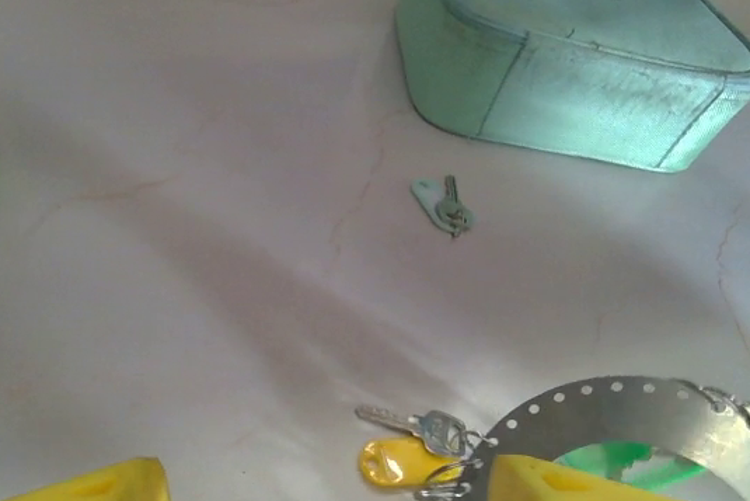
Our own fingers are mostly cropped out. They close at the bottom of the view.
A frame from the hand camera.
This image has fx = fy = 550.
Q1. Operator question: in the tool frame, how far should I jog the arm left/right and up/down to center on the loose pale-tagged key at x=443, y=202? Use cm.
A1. Shift 7.8 cm to the right and 4.0 cm down.

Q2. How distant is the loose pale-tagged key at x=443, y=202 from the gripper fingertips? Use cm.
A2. It's 29.4 cm.

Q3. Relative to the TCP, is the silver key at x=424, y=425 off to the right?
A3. Yes

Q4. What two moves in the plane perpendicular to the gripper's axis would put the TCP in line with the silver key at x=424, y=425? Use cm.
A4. The alignment correction needed for the silver key at x=424, y=425 in the gripper's frame is 4.8 cm to the right and 10.5 cm down.

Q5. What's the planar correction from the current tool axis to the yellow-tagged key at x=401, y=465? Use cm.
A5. To line the gripper up with the yellow-tagged key at x=401, y=465 in its own frame, it should move 3.5 cm to the right and 11.0 cm down.

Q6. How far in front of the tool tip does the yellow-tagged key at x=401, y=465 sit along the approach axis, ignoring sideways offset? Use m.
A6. Approximately 0.118 m.

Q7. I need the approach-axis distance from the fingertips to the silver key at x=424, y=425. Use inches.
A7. About 5.5 in.

